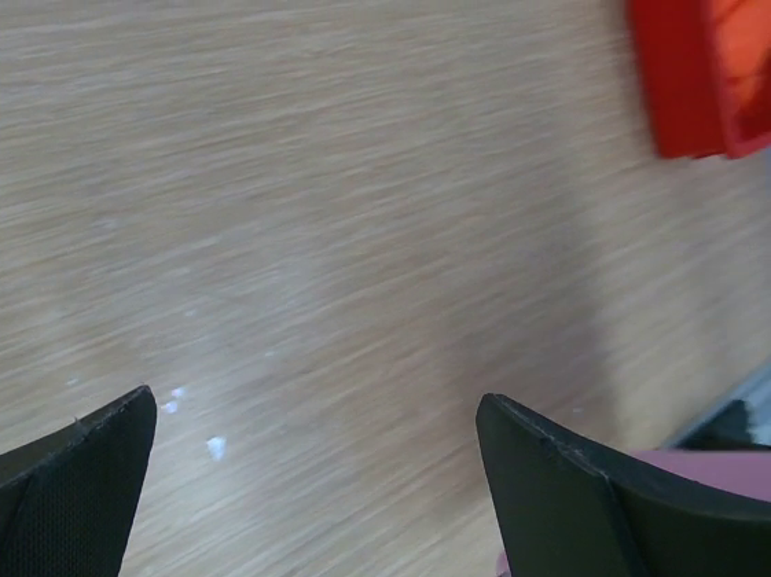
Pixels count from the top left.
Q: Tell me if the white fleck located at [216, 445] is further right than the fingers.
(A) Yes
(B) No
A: (B) No
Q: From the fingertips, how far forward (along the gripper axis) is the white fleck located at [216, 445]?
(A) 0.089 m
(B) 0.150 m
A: (A) 0.089 m
